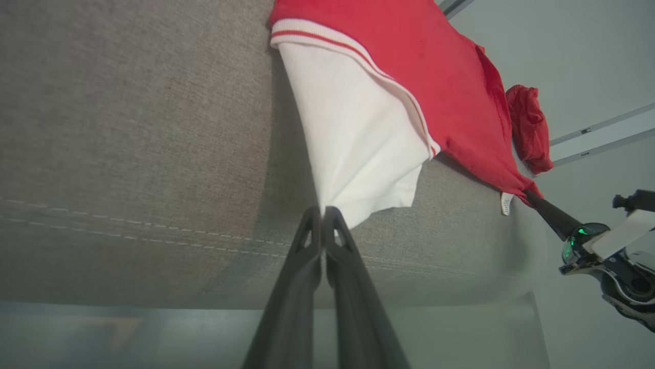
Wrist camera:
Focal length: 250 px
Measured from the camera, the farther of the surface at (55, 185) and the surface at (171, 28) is the surface at (171, 28).
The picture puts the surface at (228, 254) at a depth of 13.2cm.
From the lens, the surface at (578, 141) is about 116.3cm away.
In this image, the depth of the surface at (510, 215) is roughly 37.2cm.
